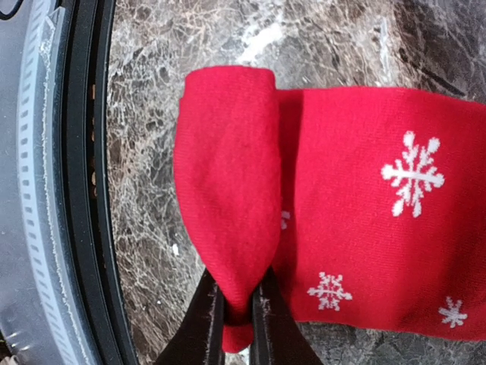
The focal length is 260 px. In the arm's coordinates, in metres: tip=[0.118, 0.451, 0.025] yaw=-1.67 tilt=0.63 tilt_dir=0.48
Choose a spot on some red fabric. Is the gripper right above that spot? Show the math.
Red fabric: pixel (294, 179)
Going straight down, the gripper lands at: (238, 275)
Error right in the image ≈ 0.015 m
Error up in the image ≈ 0.032 m
Image right, in the arm's axes = (cos(yaw), sin(yaw)) = (cos(-1.67), sin(-1.67)) = (-0.099, -0.995)
Image up, in the arm's axes = (-sin(yaw), cos(yaw)) = (0.995, -0.099)
Move = error right × image right + error up × image up = 0.015 × (-0.099, -0.995) + 0.032 × (0.995, -0.099) = (0.030, -0.018) m
Target = tip + move = (0.118, 0.451) + (0.030, -0.018) = (0.148, 0.433) m
Length of the move = √(0.030² + (-0.018)²) = 0.035 m
Lined up (within 0.02 m)? 0.035 ≥ 0.02, so no
